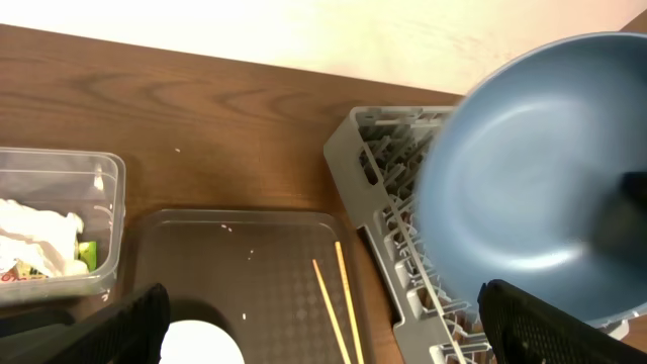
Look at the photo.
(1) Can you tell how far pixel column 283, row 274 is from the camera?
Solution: 44.5 centimetres
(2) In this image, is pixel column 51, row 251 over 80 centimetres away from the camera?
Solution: no
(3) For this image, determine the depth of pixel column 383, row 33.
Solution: 63.5 centimetres
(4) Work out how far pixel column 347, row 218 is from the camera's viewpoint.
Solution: 53.4 centimetres
